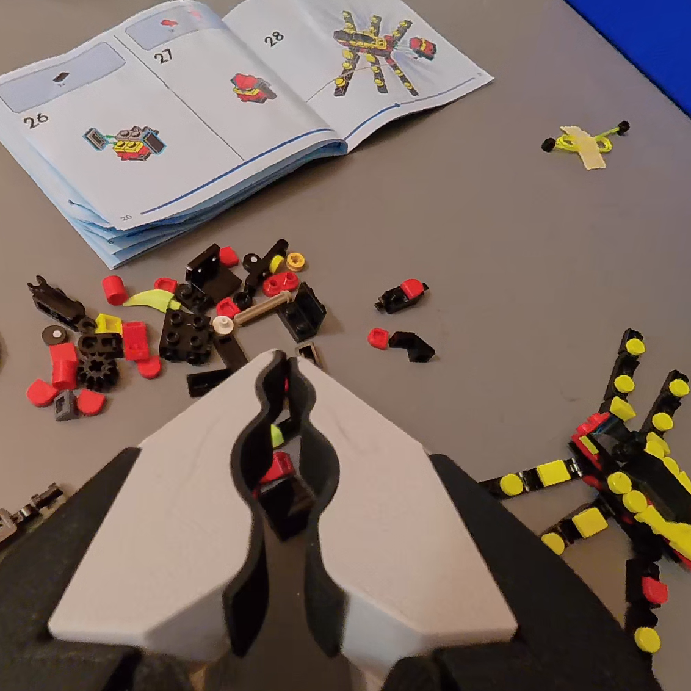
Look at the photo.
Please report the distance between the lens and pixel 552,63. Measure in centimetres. About 36.9 centimetres
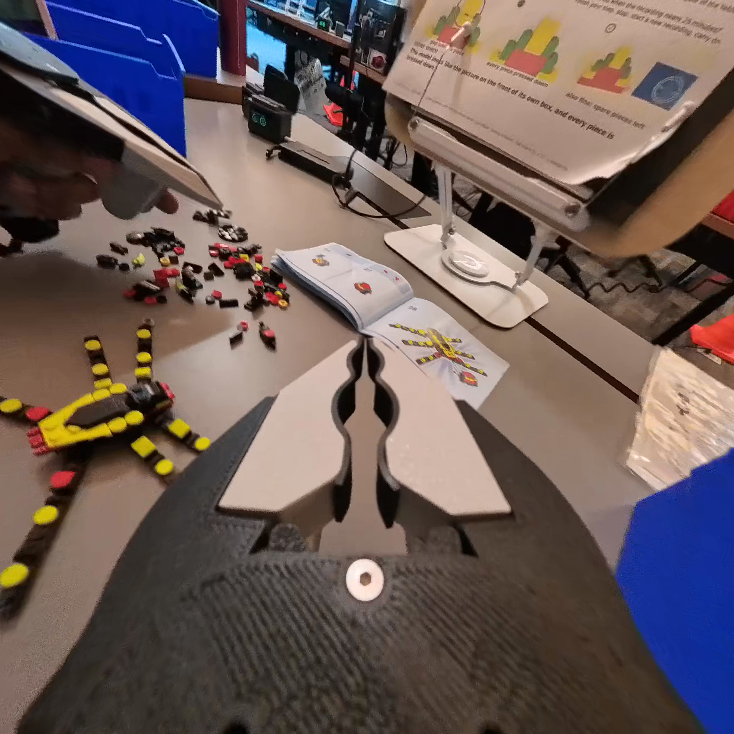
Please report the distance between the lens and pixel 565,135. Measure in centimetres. About 26.7 centimetres
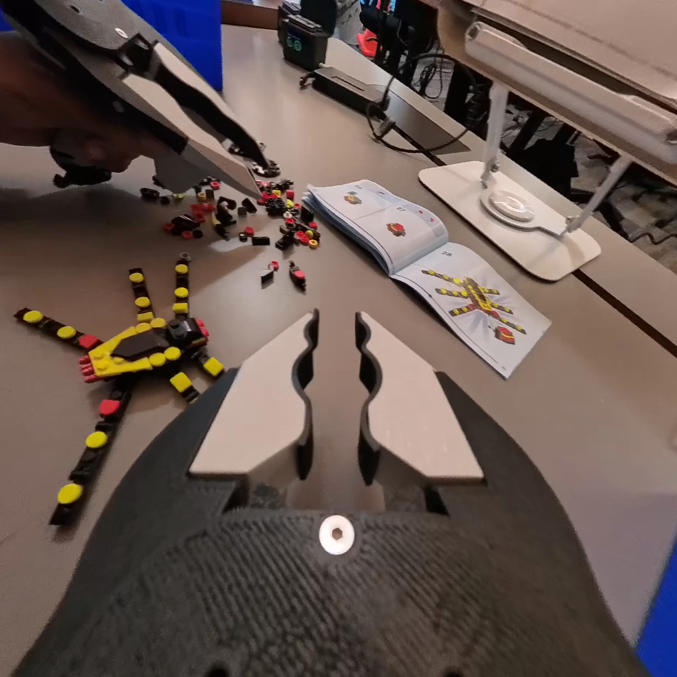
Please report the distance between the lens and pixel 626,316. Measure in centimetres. About 30.8 centimetres
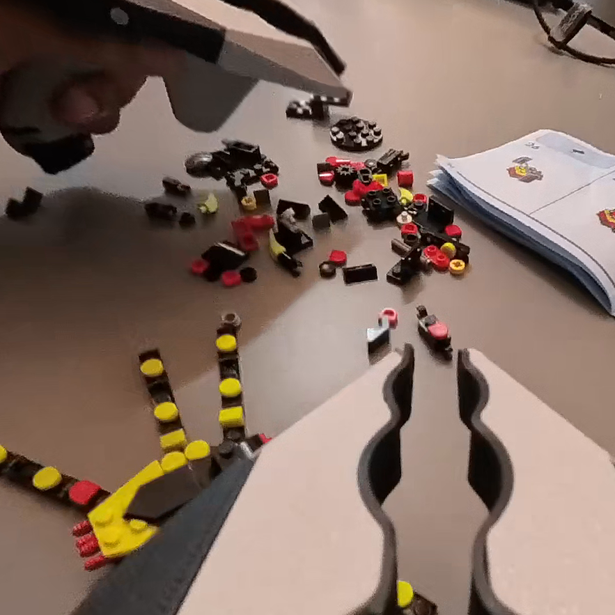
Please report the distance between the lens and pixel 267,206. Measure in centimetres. About 32.7 centimetres
